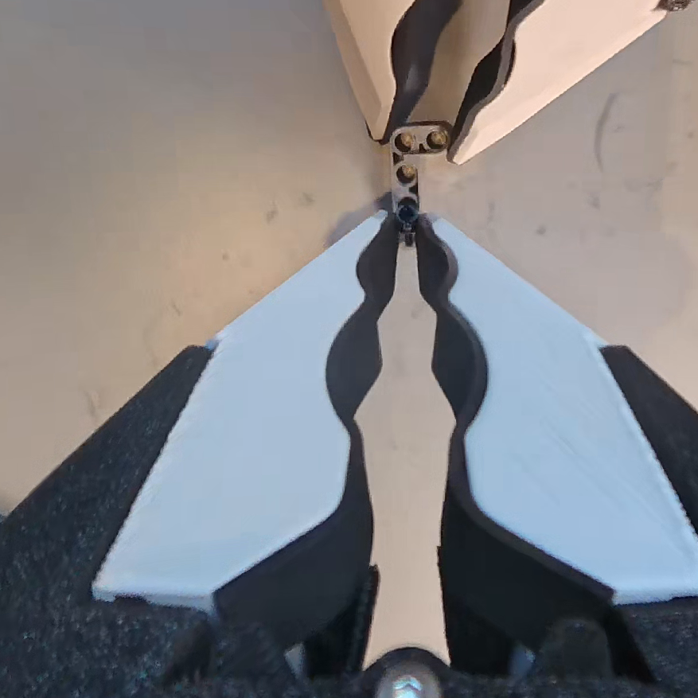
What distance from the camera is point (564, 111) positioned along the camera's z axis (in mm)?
157

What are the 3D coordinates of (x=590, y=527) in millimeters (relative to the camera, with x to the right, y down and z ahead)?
(27, 19, 69)

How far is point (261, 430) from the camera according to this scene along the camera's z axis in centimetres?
8.4

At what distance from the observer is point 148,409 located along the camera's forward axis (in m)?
0.09

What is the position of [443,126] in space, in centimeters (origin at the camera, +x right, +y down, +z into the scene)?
(2.5, -5.8, 15.6)

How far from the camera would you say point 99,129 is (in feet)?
0.55

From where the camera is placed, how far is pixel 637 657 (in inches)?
2.36

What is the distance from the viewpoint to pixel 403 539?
0.642 feet

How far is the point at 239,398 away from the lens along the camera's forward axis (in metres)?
0.09

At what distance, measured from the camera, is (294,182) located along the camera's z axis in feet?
0.55

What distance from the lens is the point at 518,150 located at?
0.527ft
